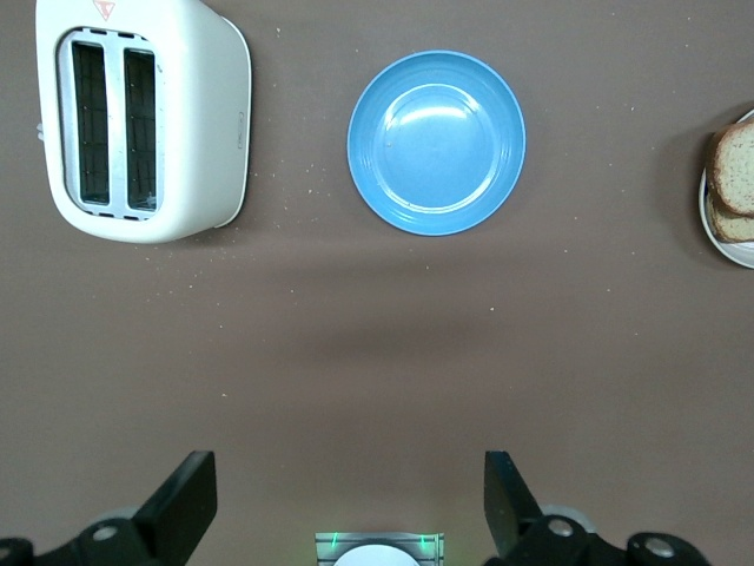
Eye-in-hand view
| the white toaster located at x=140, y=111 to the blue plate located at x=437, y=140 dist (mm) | 304 |
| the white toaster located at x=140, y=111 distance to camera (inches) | 15.8 |
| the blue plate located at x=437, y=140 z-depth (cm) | 52.3 |
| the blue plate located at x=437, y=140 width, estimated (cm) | 19.9 |
